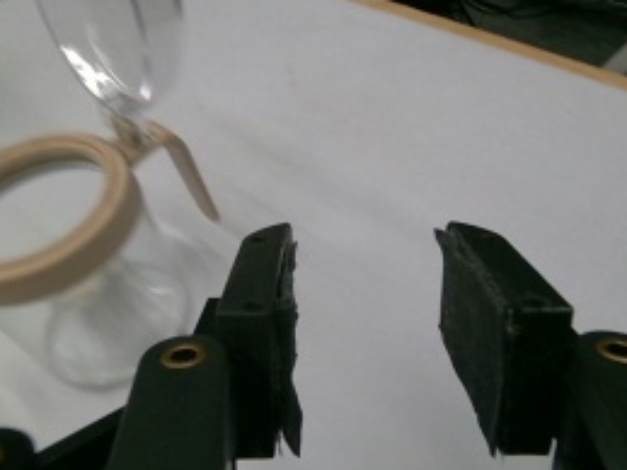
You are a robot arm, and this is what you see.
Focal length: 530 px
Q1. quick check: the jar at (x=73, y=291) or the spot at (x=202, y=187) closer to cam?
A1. That would be the jar at (x=73, y=291).

